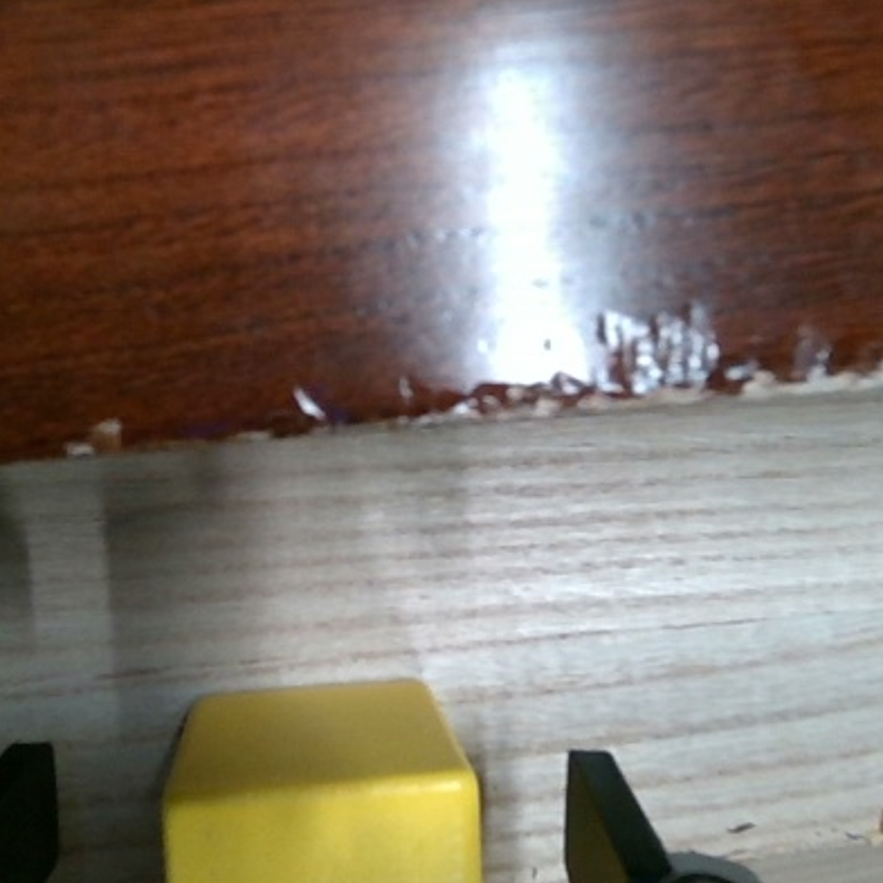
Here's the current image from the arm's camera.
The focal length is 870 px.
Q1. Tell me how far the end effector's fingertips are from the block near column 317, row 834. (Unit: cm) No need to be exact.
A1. 3cm

